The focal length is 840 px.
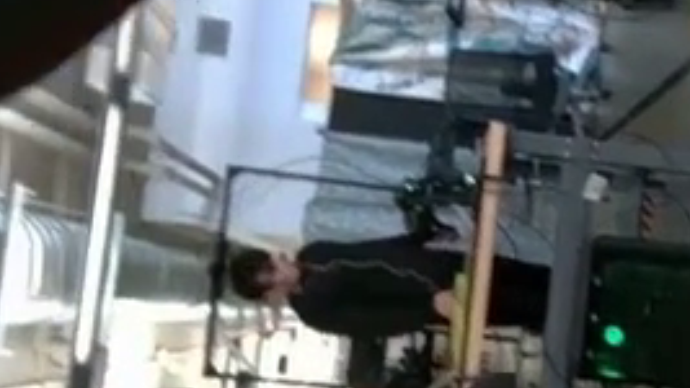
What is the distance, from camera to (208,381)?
3996 millimetres

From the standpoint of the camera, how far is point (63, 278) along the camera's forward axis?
14.039ft

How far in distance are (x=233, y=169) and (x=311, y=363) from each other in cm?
121.6

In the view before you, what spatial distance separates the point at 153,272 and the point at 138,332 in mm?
317

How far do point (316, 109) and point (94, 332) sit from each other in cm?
147.9

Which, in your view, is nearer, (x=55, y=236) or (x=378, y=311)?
(x=378, y=311)

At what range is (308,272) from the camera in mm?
3381

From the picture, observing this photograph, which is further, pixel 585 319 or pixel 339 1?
pixel 339 1

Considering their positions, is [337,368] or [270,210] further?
[270,210]

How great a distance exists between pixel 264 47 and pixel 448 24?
3.076 feet

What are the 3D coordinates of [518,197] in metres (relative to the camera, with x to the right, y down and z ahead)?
(0.640, 0.012, 3.055)

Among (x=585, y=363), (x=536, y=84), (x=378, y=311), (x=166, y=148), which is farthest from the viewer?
(x=166, y=148)

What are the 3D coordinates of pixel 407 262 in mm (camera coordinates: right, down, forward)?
(250, 270, 3318)

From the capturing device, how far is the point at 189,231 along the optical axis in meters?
4.41

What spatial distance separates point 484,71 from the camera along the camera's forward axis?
4.09m

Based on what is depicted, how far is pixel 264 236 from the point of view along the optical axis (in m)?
4.08

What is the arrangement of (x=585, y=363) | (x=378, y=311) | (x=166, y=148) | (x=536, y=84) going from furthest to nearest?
(x=166, y=148), (x=536, y=84), (x=378, y=311), (x=585, y=363)

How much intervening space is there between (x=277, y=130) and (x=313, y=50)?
1.440 feet

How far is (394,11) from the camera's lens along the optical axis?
417.1 centimetres

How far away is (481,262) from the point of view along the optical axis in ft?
9.09

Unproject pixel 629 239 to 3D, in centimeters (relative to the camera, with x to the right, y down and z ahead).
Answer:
(94.2, 14.5, 267.5)

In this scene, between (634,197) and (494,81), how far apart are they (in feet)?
4.19

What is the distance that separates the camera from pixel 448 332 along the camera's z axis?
329.0 cm
